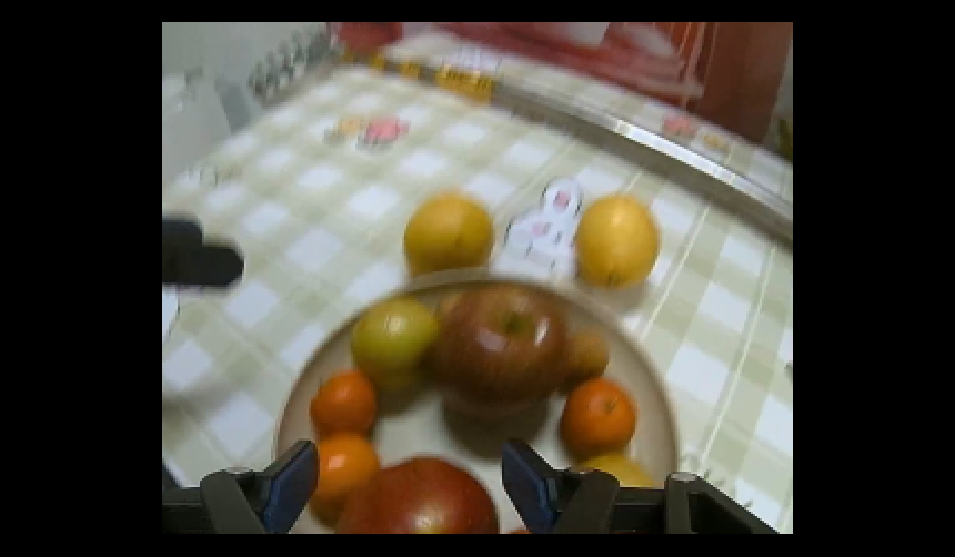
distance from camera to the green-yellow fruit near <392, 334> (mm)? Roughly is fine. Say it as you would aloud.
Two hundred nineteen millimetres.

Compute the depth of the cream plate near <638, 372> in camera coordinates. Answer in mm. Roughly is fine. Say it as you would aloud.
Two hundred thirty-seven millimetres.

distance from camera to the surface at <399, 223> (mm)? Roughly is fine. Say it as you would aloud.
Three hundred forty-two millimetres.

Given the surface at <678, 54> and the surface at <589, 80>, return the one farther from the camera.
The surface at <678, 54>.

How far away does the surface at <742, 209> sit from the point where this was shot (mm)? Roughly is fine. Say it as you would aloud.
Three hundred fifty-one millimetres.

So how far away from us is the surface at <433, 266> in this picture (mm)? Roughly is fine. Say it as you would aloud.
Two hundred seventy-two millimetres.

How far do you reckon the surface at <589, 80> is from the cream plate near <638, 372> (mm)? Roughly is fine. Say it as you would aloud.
Four hundred four millimetres.

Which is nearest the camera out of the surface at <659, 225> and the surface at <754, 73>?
The surface at <659, 225>.

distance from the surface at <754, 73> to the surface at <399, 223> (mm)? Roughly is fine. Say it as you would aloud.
Five hundred seventy-two millimetres.

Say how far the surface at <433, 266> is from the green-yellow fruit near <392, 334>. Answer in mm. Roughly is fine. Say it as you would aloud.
Sixty-four millimetres.

